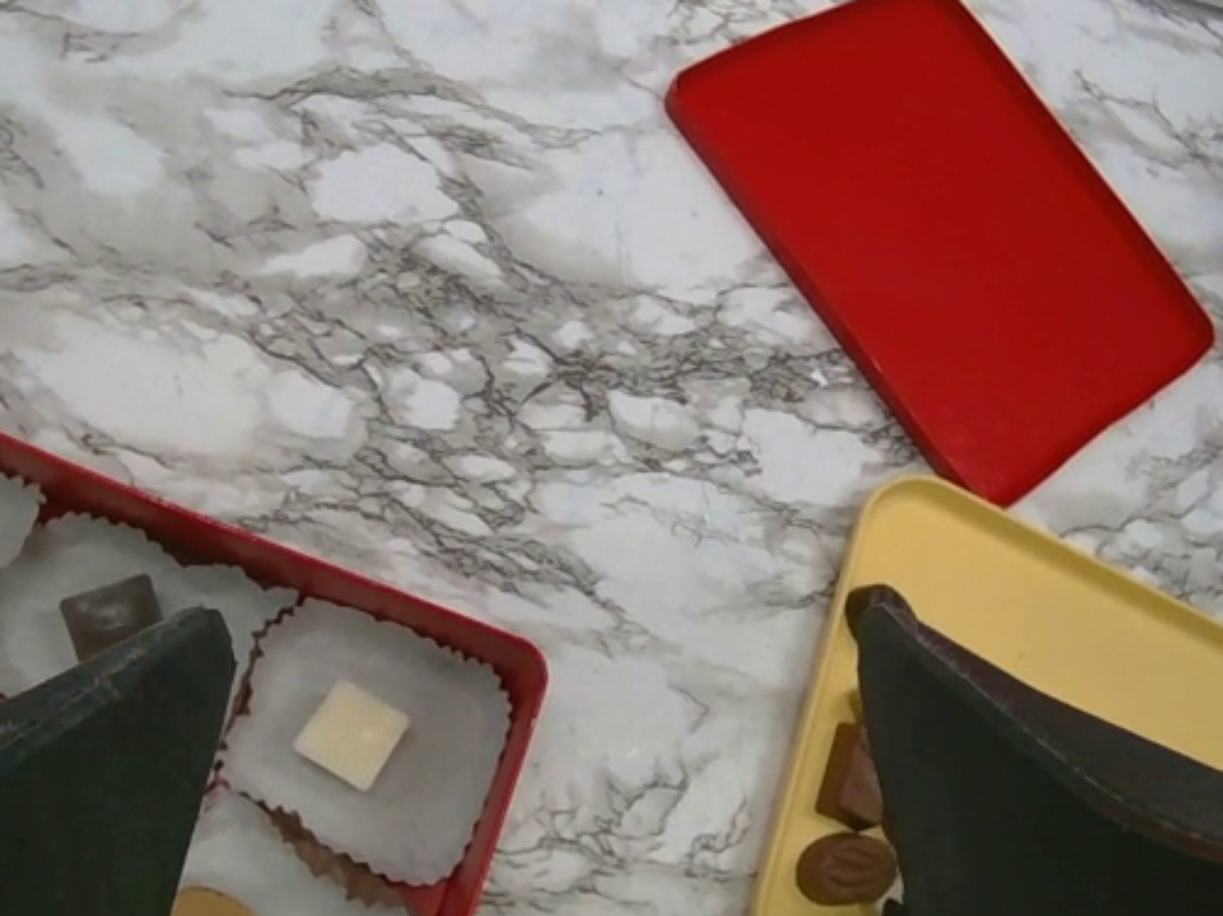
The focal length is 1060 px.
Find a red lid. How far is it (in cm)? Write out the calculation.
Pixel: (958, 242)
Endpoints: (792, 24), (1100, 429)
Size in pixels = √((1100 − 792)² + (429 − 24)²) = 509 px
Physical size ≈ 25.1 cm
Distance = focal length × physical size ÷ size in pixels = 1060 × 25.1 ÷ 509 = 52.3 cm
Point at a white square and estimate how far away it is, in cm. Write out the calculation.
Pixel: (356, 727)
Endpoints: (329, 769), (374, 696)
Size in pixels = √((374 − 329)² + (769 − 696)²) = 86 px
Physical size ≈ 2.6 cm
Distance = focal length × physical size ÷ size in pixels = 1060 × 2.6 ÷ 86 = 32.0 cm
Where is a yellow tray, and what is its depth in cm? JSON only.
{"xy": [1095, 637], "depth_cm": 45.4}
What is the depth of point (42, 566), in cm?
32.7
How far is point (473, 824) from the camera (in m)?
0.341
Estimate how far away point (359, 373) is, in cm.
39.8
